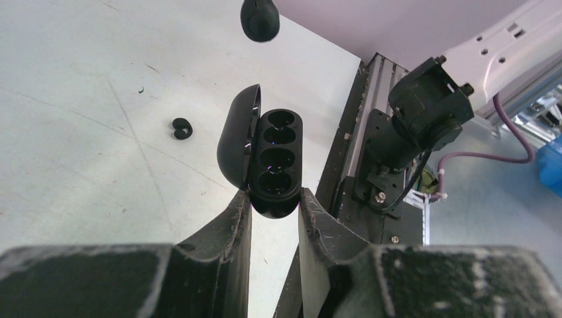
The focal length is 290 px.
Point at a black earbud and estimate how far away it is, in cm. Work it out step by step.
Position in the image: (258, 12)
Edges: (241, 21), (279, 21)
Size in pixels = 279 − 241 = 38 px
Real size ≈ 1.6 cm
Depth = focal length × real size ÷ size in pixels = 290 × 1.6 ÷ 38 = 12.2 cm
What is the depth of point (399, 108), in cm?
33.7
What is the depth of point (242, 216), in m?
0.104
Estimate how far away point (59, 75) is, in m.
0.325
